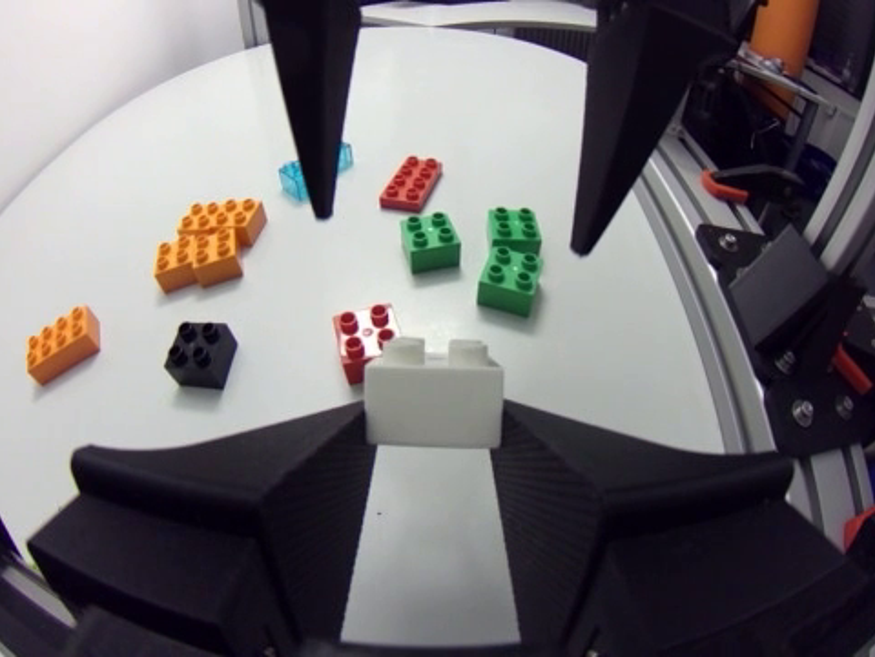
Prompt: The orange brick at (175, 276) should sit in the middle of the final image. Trimming is not allowed, only adding canvas: which side, left or right?
Response: Left

Prompt: In a frame centered on the orange brick at (175, 276) with image x pointing right, is the x coordinate of the small green brick at (431, 238) positive or negative?
Response: Positive

